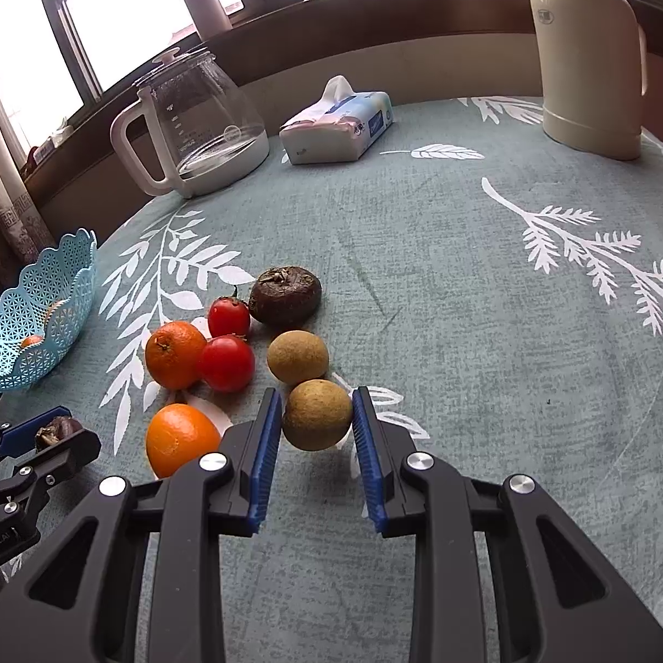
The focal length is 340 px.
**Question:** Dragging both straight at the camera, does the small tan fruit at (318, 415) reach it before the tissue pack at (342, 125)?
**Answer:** Yes

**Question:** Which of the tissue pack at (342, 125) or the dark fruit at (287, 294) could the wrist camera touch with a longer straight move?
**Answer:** The tissue pack

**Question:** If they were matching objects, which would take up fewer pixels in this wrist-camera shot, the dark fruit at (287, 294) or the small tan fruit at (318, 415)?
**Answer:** The dark fruit

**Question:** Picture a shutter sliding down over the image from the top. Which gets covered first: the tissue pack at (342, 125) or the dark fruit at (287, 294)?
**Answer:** The tissue pack

